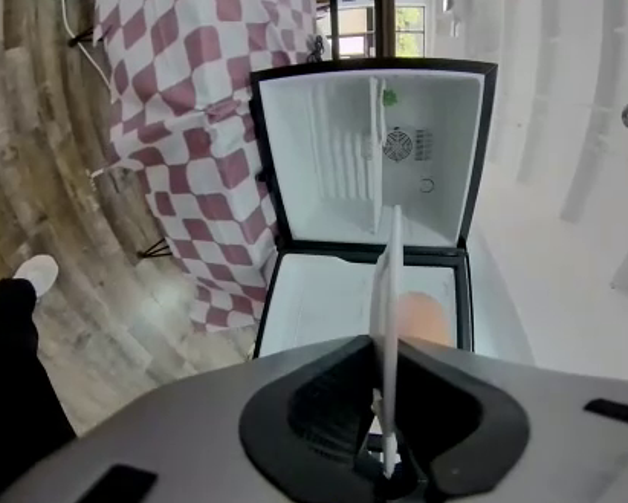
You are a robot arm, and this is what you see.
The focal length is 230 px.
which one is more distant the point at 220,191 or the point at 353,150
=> The point at 353,150.
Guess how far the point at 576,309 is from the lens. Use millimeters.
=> 1337 mm.
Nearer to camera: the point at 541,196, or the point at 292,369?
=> The point at 292,369.
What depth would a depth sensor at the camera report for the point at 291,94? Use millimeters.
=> 480 mm.
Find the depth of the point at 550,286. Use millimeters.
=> 1628 mm.
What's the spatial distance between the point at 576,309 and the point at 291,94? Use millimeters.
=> 2914 mm.
